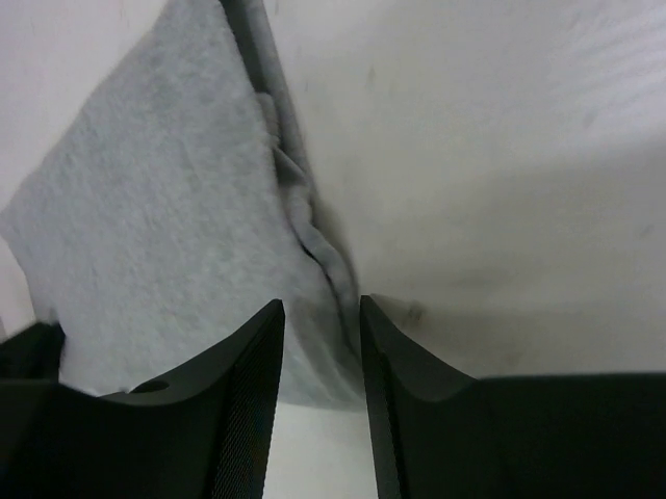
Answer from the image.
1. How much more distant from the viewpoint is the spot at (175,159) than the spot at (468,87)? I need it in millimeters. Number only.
88
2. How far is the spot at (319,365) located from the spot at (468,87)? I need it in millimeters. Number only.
113
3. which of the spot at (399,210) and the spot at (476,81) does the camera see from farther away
spot at (399,210)
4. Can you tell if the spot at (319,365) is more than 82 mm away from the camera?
Yes.
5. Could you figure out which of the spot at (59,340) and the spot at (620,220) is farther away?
spot at (59,340)
